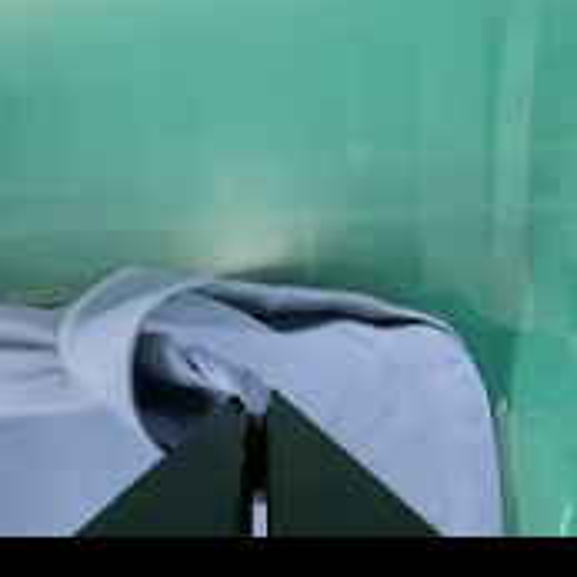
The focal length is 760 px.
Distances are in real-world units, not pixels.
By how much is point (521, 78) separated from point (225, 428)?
0.257 metres

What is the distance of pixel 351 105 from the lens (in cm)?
36.3

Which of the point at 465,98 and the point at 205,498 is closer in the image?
the point at 205,498

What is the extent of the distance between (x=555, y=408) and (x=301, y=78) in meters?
0.189

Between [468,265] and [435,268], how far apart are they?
0.014m

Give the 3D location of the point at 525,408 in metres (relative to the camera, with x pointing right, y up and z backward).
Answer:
(0.101, -0.052, -0.340)

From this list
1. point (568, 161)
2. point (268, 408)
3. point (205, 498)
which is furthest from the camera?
point (568, 161)

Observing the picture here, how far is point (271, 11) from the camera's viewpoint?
14.84 inches

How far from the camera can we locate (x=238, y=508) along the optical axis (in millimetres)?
114

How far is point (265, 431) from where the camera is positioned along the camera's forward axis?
0.147 metres

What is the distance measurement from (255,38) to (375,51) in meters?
0.060

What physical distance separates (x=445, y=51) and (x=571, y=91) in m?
0.056

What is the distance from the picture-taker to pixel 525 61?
1.123 feet

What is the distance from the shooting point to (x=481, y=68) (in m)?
0.347

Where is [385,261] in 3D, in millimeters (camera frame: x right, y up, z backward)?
(44, 12, -356)

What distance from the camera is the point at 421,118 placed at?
0.353m

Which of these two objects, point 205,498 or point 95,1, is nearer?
point 205,498

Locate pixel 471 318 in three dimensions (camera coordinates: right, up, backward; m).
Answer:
(0.080, -0.013, -0.345)

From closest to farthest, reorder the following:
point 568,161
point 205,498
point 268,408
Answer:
1. point 205,498
2. point 268,408
3. point 568,161

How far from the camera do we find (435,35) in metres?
0.354

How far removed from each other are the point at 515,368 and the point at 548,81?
0.404 feet

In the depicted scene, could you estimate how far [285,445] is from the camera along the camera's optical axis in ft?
0.454

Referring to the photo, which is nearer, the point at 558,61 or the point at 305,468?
the point at 305,468
